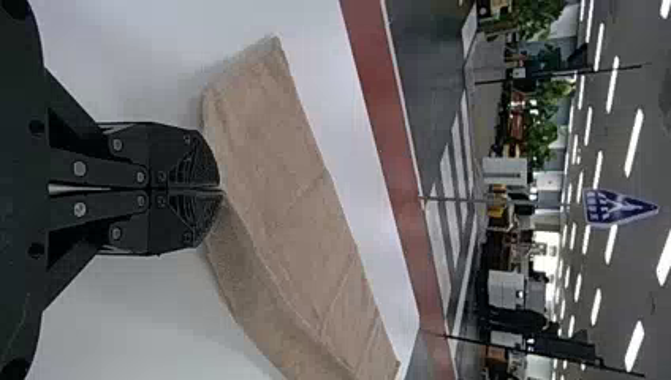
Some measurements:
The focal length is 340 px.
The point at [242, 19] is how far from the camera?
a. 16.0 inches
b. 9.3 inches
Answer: a
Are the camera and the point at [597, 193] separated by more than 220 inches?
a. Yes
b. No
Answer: b
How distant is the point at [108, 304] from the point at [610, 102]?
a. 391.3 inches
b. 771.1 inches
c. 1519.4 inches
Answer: a
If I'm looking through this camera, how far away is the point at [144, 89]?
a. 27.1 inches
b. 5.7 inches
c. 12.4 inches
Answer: c
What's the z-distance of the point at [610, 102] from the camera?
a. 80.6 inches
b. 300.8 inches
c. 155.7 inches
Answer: b
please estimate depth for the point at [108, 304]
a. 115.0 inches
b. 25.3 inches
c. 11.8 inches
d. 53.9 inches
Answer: c
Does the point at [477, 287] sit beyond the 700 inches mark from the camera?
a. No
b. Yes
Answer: a
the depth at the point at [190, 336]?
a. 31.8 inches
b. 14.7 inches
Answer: b
